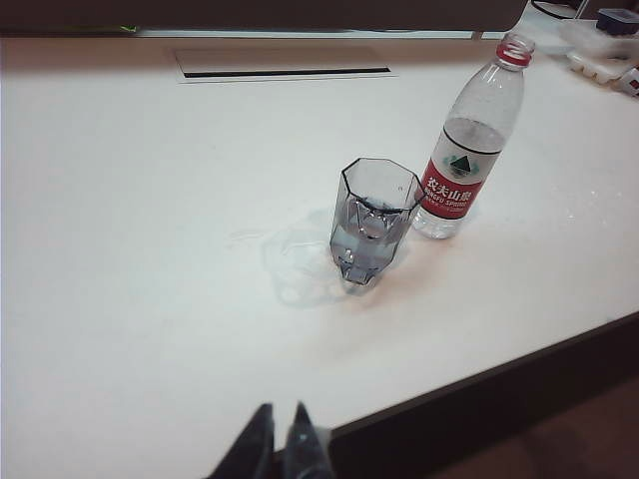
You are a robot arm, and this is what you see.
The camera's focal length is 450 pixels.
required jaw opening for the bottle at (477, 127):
6.2 centimeters
